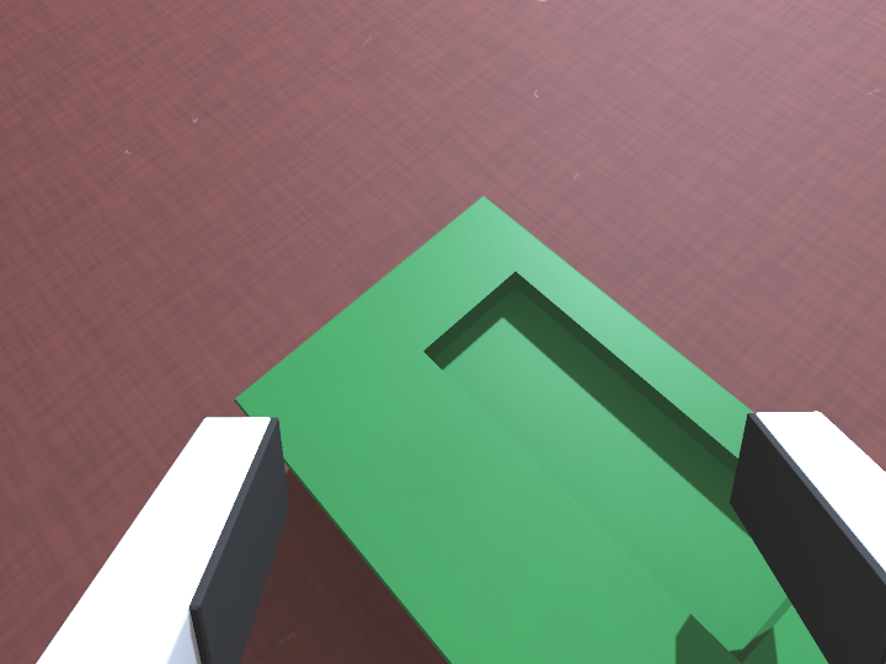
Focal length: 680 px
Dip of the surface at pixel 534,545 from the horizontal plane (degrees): 0
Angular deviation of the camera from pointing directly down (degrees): 27
